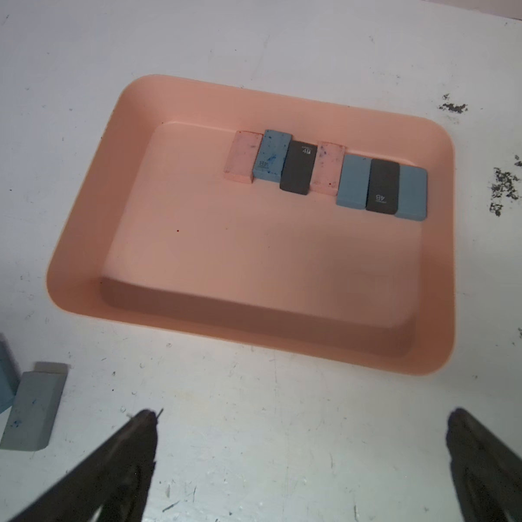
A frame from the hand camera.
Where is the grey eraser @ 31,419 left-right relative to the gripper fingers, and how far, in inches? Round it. left by 7 inches
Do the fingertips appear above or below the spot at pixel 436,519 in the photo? above
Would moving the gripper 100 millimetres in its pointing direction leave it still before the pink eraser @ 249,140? yes
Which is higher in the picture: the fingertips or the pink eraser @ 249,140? the pink eraser @ 249,140
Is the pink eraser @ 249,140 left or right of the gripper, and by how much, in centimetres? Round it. left by 5 centimetres
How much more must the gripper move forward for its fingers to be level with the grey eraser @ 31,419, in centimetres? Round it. about 6 centimetres
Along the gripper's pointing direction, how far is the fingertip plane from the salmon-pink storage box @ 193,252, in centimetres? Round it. about 15 centimetres
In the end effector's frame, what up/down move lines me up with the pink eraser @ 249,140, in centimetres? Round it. up by 6 centimetres
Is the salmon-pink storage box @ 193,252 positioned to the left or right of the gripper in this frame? left
